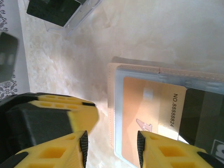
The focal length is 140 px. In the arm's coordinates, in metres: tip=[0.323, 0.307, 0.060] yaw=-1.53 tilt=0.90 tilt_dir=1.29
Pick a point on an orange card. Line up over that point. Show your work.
Orange card: pixel (147, 104)
Going straight down, the gripper lands at: (148, 120)
Error right in the image ≈ -0.001 m
Error up in the image ≈ 0.014 m
Image right, in the arm's axes = (cos(yaw), sin(yaw)) = (cos(-1.53), sin(-1.53)) = (0.041, -0.999)
Image up, in the arm's axes = (-sin(yaw), cos(yaw)) = (0.999, 0.041)
Move = error right × image right + error up × image up = -0.001 × (0.041, -0.999) + 0.014 × (0.999, 0.041) = (0.014, 0.002) m
Target = tip + move = (0.323, 0.307) + (0.014, 0.002) = (0.337, 0.309) m
Distance to move = √(0.014² + 0.002²) = 0.014 m
Lined up already (within 0.02 m)? 0.014 < 0.02, so yes
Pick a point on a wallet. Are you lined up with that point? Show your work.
Wallet: pixel (118, 115)
Going straight down, the gripper lands at: (148, 120)
Error right in the image ≈ -0.038 m
Error up in the image ≈ -0.008 m, after correcting for the viewing angle (in raw pixels, the point is above the landing spot)
Image right, in the arm's axes = (cos(yaw), sin(yaw)) = (cos(-1.53), sin(-1.53)) = (0.041, -0.999)
Image up, in the arm's axes = (-sin(yaw), cos(yaw)) = (0.999, 0.041)
Move = error right × image right + error up × image up = -0.038 × (0.041, -0.999) + (-0.008) × (0.999, 0.041) = (-0.010, 0.038) m
Target = tip + move = (0.323, 0.307) + (-0.010, 0.038) = (0.313, 0.345) m
Distance to move = √((-0.010)² + 0.038²) = 0.039 m
Lined up (within 0.02 m)? 0.039 ≥ 0.02, so no
